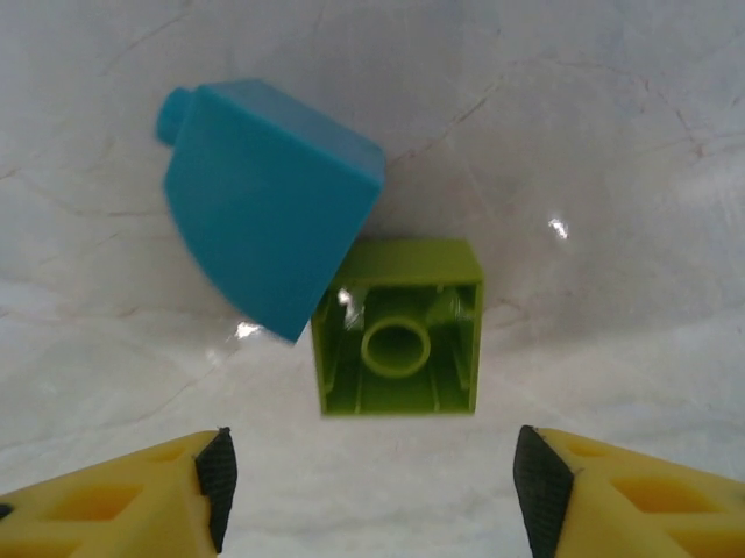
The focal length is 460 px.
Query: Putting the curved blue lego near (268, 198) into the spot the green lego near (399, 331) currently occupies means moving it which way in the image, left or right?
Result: right
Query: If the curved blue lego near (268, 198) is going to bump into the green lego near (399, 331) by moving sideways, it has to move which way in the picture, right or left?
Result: right
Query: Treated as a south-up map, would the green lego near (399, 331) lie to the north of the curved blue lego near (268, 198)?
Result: yes
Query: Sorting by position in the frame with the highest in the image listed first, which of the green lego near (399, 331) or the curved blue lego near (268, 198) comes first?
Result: the curved blue lego
